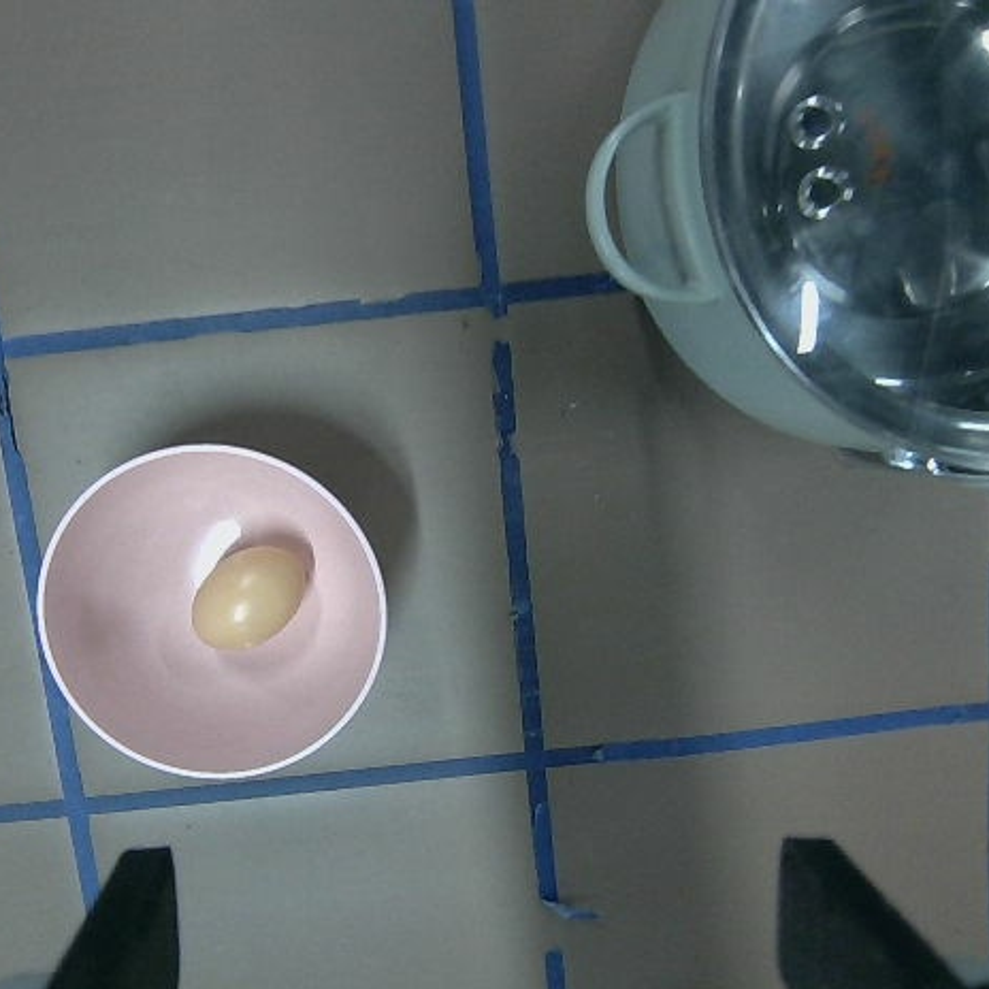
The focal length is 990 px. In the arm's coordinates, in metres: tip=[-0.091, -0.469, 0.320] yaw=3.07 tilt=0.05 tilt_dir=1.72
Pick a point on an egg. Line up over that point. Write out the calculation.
Egg: pixel (248, 597)
Spot straight below the gripper: (416, 527)
Offset right in the image ≈ -0.079 m
Offset up in the image ≈ -0.024 m
Image right, in the arm's axes = (cos(yaw), sin(yaw)) = (cos(3.07), sin(3.07)) = (-0.997, 0.072)
Image up, in the arm's axes = (-sin(yaw), cos(yaw)) = (-0.072, -0.997)
Move = offset right × image right + offset up × image up = -0.079 × (-0.997, 0.072) + (-0.024) × (-0.072, -0.997) = (0.080, 0.018) m
Target = tip + move = (-0.091, -0.469) + (0.080, 0.018) = (-0.011, -0.451) m
Length of the move = √(0.080² + 0.018²) = 0.082 m
Lined up before the move (within 0.02 m)? 0.082 ≥ 0.02, so no
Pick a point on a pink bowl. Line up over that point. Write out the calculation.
Pink bowl: pixel (190, 708)
Spot straight below the gripper: (416, 527)
Offset right in the image ≈ -0.110 m
Offset up in the image ≈ -0.081 m
Image right, in the arm's axes = (cos(yaw), sin(yaw)) = (cos(3.07), sin(3.07)) = (-0.997, 0.072)
Image up, in the arm's axes = (-sin(yaw), cos(yaw)) = (-0.072, -0.997)
Move = offset right × image right + offset up × image up = -0.110 × (-0.997, 0.072) + (-0.081) × (-0.072, -0.997) = (0.116, 0.073) m
Target = tip + move = (-0.091, -0.469) + (0.116, 0.073) = (0.025, -0.396) m
Length of the move = √(0.116² + 0.073²) = 0.137 m
Lined up before the move (within 0.02 m)? 0.137 ≥ 0.02, so no
